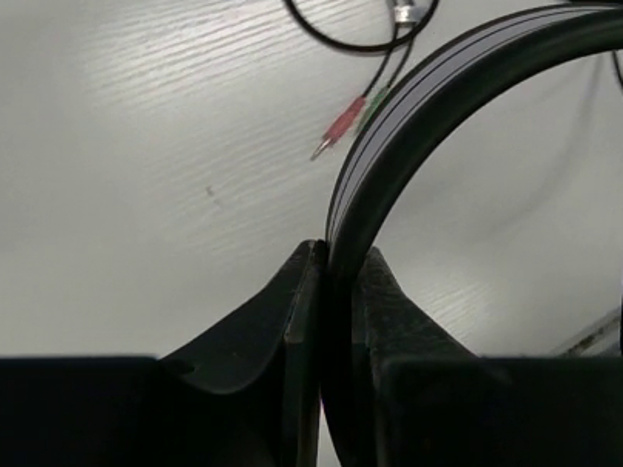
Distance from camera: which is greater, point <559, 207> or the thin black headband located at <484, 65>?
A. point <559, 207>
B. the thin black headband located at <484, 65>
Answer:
A
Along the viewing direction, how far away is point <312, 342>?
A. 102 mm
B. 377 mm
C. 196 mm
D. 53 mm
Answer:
A
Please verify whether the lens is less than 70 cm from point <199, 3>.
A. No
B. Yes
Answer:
B
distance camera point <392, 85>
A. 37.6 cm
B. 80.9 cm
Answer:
A
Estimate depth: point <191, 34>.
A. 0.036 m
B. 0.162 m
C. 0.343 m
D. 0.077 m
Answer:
C
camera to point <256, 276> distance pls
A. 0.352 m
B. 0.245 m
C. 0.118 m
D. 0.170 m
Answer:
A
